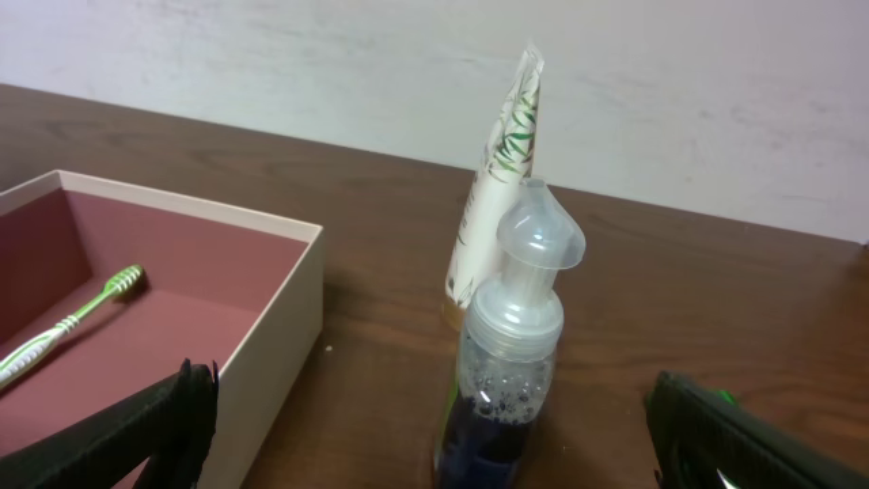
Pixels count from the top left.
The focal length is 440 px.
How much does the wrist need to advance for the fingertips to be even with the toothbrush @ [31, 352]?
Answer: 13 cm
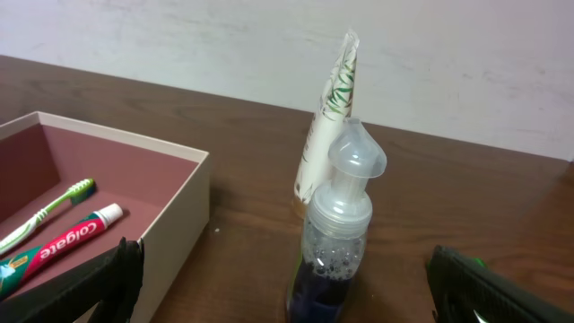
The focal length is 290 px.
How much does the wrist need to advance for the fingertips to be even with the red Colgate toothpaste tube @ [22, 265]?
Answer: 10 cm
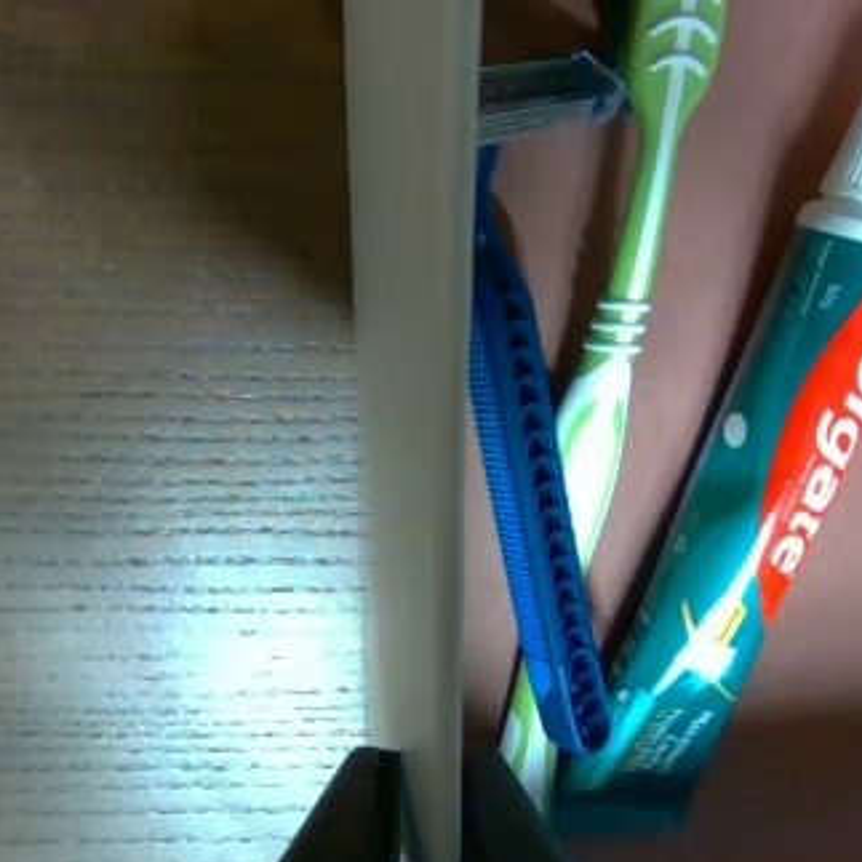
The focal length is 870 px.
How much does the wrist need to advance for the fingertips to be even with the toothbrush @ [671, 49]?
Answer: 7 cm
